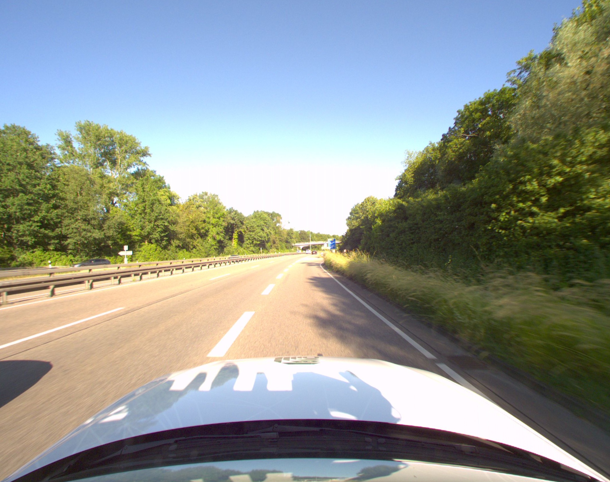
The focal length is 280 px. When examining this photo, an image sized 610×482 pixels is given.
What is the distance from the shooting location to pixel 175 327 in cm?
543

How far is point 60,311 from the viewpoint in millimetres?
7014

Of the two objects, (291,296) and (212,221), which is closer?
(291,296)

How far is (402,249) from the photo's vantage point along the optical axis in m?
18.0

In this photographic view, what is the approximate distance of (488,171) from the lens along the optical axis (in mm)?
10882

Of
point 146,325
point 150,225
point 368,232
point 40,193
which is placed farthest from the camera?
point 150,225

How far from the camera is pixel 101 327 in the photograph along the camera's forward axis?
5.57m

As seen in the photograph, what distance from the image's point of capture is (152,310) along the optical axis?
7087mm

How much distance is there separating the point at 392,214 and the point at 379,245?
8.66ft

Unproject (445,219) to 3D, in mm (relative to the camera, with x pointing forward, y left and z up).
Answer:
(13642, -6708, 1009)

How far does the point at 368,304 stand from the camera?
7761 mm

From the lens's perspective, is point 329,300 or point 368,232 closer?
point 329,300

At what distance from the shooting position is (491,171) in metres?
10.7

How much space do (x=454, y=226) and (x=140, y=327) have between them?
41.1 feet

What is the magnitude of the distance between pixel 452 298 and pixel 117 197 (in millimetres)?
71629

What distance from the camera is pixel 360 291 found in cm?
1031

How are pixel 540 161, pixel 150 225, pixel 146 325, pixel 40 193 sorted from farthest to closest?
pixel 150 225 → pixel 40 193 → pixel 540 161 → pixel 146 325

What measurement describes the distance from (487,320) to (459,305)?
0.55 meters

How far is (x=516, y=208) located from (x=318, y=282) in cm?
804

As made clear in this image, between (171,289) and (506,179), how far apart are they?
13247mm

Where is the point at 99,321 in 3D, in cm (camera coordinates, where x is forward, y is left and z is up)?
(596, 467, -181)

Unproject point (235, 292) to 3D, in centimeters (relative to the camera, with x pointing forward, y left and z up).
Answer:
(1016, 265, -192)

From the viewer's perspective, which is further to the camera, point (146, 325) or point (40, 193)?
point (40, 193)
